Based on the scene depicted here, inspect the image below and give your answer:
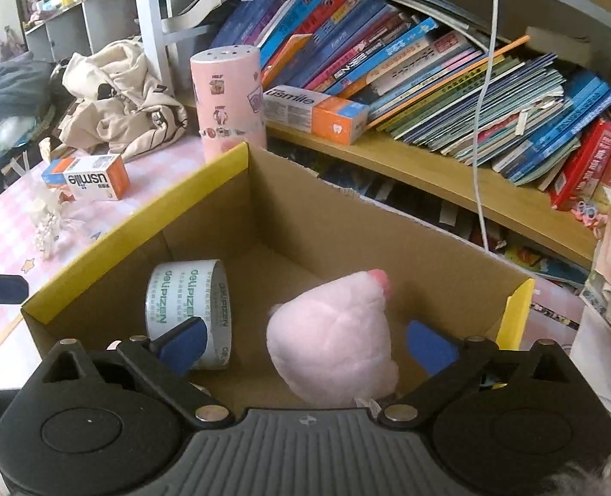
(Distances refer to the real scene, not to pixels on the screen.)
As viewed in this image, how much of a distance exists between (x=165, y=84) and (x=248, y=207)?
34.8 cm

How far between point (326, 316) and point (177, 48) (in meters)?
0.521

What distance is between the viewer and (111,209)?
37.5 cm

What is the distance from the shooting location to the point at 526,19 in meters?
0.261

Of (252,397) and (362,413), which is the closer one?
(362,413)

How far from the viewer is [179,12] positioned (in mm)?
414

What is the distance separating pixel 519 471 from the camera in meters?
0.035

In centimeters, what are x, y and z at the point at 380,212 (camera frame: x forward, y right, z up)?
(20.7, 4.9, 2.3)

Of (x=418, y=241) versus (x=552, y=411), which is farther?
(x=418, y=241)

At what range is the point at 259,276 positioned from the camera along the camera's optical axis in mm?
306

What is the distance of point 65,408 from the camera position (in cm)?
4.7

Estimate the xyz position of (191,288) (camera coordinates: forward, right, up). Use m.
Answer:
(0.197, -0.073, -0.026)

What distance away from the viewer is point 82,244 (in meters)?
0.333

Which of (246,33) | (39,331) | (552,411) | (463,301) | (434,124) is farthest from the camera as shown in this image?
(246,33)

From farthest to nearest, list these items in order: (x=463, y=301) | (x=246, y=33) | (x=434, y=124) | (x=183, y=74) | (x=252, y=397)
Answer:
(x=183, y=74) → (x=246, y=33) → (x=434, y=124) → (x=252, y=397) → (x=463, y=301)

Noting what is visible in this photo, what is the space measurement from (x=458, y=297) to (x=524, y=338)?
0.134 meters

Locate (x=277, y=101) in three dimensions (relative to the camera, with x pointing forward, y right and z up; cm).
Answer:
(40.8, -3.8, 20.0)

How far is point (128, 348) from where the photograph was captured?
0.256 ft

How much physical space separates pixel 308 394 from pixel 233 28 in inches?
20.33

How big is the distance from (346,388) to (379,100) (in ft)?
1.188

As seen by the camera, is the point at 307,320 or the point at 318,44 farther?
the point at 318,44

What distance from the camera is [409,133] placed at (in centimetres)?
39.1

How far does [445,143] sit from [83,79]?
1.910 feet
